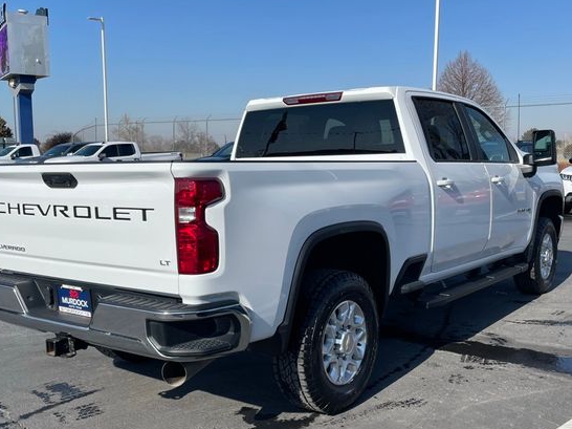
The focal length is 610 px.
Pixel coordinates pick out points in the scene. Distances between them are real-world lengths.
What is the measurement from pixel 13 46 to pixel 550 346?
1343 inches

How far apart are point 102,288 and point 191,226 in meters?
0.76

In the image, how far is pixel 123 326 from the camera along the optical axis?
10.1ft

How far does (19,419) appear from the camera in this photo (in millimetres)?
3782

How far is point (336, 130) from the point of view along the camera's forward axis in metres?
5.00

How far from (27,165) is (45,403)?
1.58 m

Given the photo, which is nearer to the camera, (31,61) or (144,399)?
(144,399)

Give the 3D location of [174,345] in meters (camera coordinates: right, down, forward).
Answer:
(-0.54, 0.63, 2.95)

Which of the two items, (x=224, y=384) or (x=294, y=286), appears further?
(x=224, y=384)

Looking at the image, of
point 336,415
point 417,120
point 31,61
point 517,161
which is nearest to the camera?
point 336,415

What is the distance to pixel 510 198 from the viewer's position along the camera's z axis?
572cm

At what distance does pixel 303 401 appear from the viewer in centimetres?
362

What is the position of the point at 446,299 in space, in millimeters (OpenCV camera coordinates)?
(1215, 641, 4630)

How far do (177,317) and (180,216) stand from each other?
48 cm

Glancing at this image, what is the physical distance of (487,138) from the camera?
5.73 meters

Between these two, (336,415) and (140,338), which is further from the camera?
(336,415)

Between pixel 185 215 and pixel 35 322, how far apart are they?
1328 millimetres

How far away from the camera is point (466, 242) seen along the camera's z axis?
5.04m

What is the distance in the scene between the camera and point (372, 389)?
4196 millimetres

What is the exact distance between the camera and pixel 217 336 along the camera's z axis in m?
3.02

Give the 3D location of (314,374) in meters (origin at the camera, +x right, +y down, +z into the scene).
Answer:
(0.17, 0.93, 3.54)

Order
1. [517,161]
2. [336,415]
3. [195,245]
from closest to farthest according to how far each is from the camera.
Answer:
1. [195,245]
2. [336,415]
3. [517,161]

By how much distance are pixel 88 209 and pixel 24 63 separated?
33.6 meters
